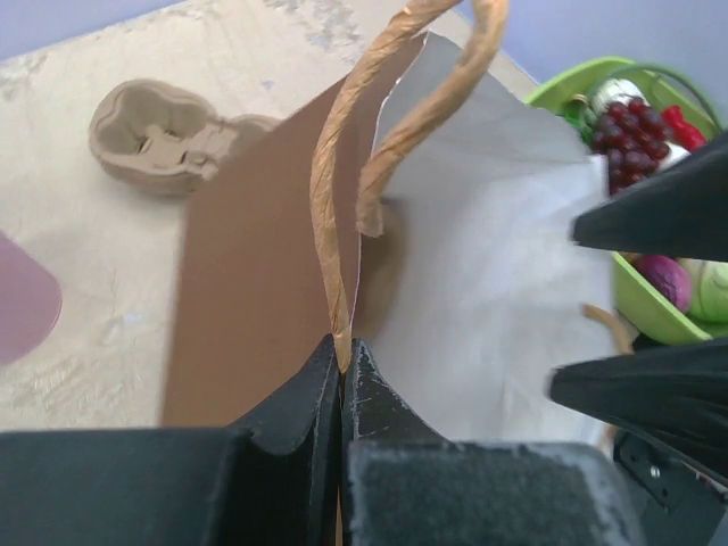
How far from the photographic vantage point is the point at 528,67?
70.4cm

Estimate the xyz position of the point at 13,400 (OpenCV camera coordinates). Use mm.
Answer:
(-301, 104, 368)

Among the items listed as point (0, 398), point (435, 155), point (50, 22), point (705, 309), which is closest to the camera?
point (435, 155)

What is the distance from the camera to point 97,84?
1.679 ft

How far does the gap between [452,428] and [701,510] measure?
1.197ft

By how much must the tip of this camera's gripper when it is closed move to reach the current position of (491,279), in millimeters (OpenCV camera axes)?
(75, -23, 99)

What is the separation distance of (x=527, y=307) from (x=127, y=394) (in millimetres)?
344

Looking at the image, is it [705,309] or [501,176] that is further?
[705,309]

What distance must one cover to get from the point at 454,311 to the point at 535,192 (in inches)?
3.09

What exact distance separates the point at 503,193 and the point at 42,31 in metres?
0.58

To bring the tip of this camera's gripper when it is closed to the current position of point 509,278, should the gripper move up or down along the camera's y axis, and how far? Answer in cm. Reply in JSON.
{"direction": "up", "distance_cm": 2.4}

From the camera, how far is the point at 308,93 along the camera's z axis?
56.4 centimetres

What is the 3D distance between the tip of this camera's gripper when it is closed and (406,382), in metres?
0.12

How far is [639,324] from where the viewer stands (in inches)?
19.52

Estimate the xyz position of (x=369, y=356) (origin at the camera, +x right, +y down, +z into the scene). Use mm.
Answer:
(-1, 23, 127)

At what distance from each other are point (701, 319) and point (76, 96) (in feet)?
2.43

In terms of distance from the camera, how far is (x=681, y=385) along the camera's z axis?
117 millimetres

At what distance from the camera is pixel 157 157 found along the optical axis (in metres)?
0.45

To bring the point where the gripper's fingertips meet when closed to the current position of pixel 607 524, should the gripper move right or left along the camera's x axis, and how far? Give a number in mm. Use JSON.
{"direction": "right", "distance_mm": 24}

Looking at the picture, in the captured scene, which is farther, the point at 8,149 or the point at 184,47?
the point at 184,47

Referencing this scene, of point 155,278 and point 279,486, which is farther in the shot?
point 155,278

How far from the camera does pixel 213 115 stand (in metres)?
0.44

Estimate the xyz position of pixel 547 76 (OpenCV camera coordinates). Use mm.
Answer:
(276, -313, 689)

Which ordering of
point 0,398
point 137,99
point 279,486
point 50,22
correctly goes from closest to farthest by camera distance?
point 279,486
point 0,398
point 137,99
point 50,22

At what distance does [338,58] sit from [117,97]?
29.4cm

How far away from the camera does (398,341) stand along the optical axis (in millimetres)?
264

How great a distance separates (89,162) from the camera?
0.47 metres
